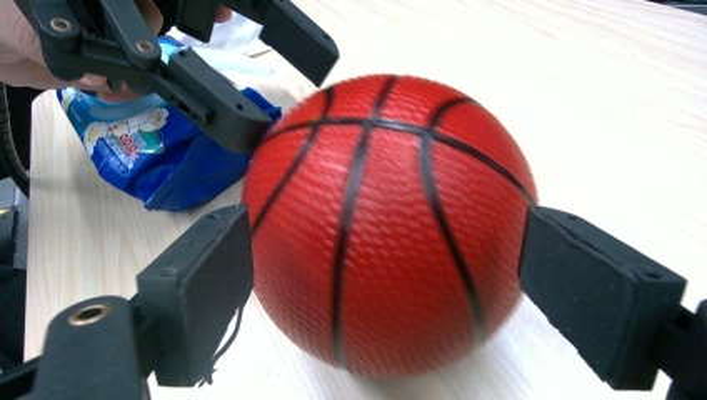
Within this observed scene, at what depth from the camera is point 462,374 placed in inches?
6.91

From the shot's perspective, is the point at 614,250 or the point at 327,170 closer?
the point at 614,250

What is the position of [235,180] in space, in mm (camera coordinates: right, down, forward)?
(-92, -15, 284)

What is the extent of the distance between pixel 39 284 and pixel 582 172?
1.247 ft

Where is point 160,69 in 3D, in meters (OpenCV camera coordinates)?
(-0.071, -0.048, 0.133)

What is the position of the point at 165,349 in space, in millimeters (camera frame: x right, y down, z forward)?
(-33, 26, 63)

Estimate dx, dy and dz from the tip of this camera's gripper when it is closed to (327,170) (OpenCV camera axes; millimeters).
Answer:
(-17, -16, 2)

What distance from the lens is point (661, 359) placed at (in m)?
0.062

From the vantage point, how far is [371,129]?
116 mm

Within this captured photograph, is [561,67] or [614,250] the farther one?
[561,67]

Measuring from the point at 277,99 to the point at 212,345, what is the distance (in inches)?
12.27

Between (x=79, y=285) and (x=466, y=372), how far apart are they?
0.825 ft

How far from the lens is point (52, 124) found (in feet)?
1.275

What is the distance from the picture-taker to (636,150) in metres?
0.247

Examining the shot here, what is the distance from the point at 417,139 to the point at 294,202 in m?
0.046

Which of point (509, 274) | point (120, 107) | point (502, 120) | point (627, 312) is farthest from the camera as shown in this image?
point (502, 120)

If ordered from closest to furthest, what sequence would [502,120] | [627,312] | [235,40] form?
1. [627,312]
2. [502,120]
3. [235,40]

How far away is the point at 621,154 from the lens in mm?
247

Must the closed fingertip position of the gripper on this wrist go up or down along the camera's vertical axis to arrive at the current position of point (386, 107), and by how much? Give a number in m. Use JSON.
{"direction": "up", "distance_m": 0.033}

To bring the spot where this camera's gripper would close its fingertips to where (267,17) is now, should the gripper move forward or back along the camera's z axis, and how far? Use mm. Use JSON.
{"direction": "forward", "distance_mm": 71}

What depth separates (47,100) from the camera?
42.4 centimetres

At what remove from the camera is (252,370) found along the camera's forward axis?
0.625 ft

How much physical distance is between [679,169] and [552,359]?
16.1 centimetres

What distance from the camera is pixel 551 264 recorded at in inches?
3.25

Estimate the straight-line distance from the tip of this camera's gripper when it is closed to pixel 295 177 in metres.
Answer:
0.033

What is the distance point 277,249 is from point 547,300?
0.082m

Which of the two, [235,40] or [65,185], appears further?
[235,40]
